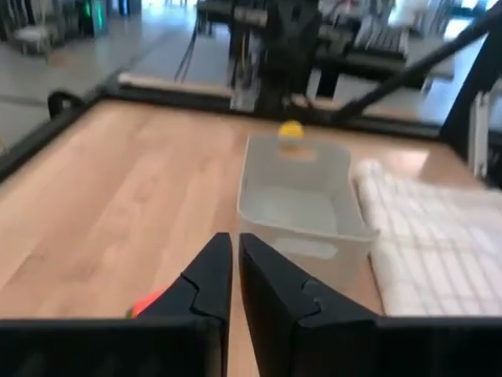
Relative to my gripper, is the white checked cloth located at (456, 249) on the left or the right? Format: JSON
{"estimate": "right"}
In the direction the gripper is pointing, how far off is the white checked cloth? (Unit: cm) Format: JSON
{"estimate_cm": 24.2}
